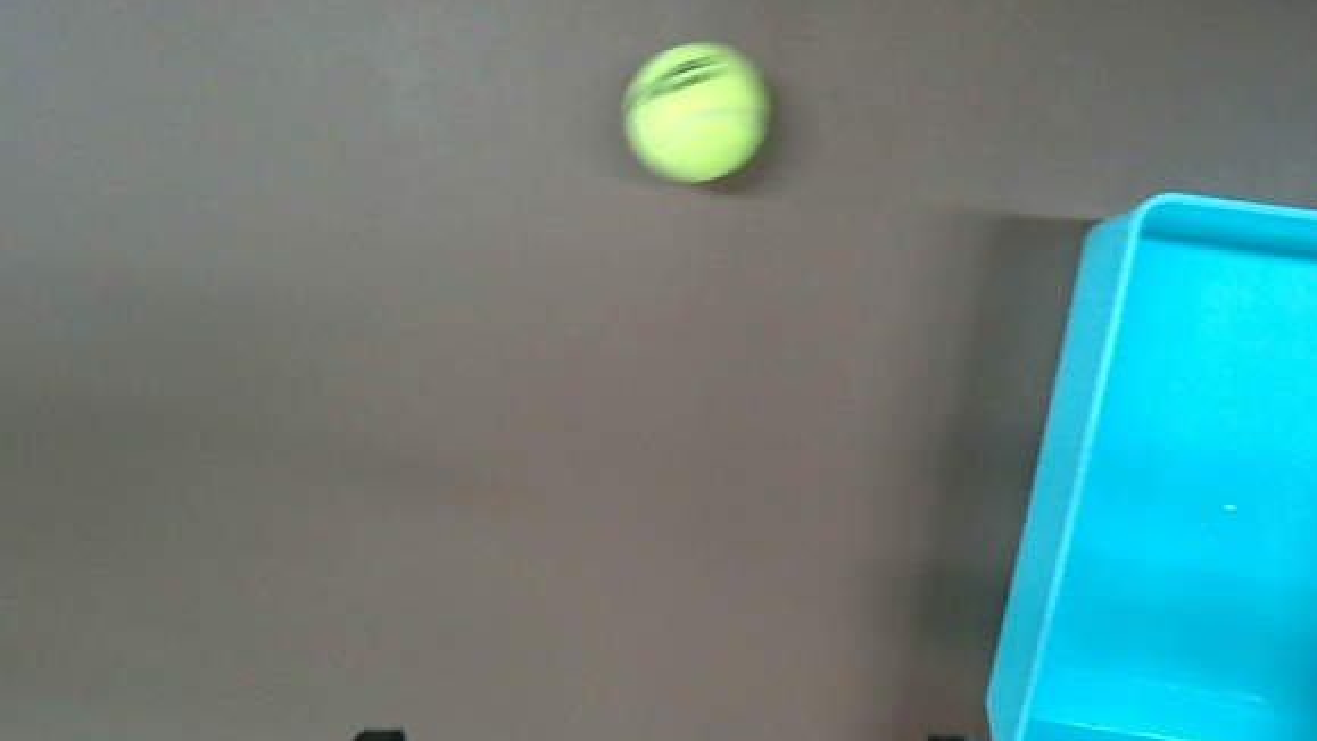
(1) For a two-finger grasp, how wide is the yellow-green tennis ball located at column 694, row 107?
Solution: 7.4 centimetres.
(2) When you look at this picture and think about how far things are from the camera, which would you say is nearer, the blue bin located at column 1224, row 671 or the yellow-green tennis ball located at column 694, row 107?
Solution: The yellow-green tennis ball.
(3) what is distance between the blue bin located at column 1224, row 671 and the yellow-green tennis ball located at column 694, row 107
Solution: 44.6 centimetres.
